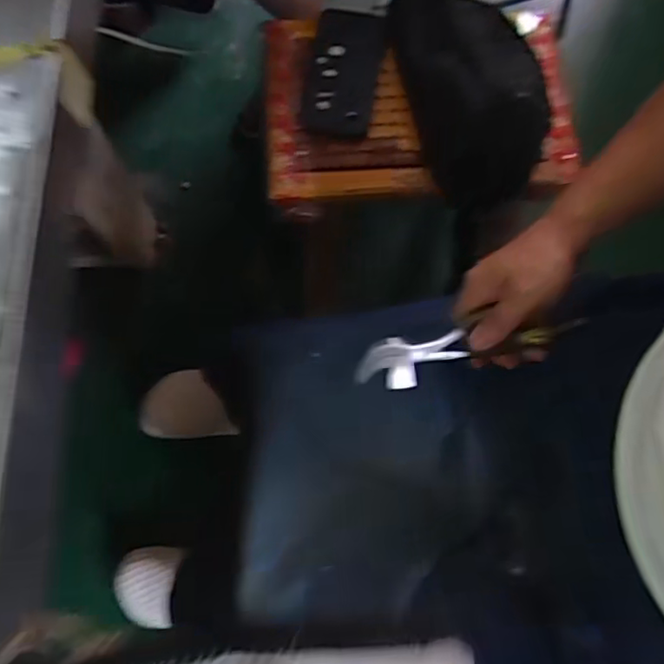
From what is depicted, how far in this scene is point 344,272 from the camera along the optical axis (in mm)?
1124

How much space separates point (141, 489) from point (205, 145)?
2.203 ft

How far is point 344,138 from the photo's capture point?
703 millimetres

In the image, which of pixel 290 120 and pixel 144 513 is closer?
pixel 290 120

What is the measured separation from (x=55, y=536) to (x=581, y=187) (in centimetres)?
102.3

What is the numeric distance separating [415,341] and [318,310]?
26.65 inches

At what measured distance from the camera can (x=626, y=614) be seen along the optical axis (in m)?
0.450

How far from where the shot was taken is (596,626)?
1.467 ft

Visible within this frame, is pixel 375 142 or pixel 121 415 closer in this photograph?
pixel 375 142

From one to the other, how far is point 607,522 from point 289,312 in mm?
783

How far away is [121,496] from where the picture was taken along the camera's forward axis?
3.735ft

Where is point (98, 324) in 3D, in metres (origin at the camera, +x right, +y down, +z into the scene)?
(-0.418, -0.014, 1.109)

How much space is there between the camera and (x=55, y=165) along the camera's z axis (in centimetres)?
83.1

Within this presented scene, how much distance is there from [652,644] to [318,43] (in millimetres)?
667

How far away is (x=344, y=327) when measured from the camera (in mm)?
588

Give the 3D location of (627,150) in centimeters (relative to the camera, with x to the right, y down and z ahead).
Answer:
(22.1, -13.6, 45.9)

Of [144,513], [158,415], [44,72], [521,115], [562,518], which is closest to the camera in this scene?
[44,72]

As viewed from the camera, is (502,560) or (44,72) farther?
(502,560)

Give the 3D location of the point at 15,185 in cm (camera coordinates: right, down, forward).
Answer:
(-20.9, -9.7, 40.7)

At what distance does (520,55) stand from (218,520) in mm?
938

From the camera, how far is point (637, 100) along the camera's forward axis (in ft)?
4.966

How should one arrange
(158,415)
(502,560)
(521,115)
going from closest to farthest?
(502,560) → (521,115) → (158,415)

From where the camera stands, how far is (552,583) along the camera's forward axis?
0.487m
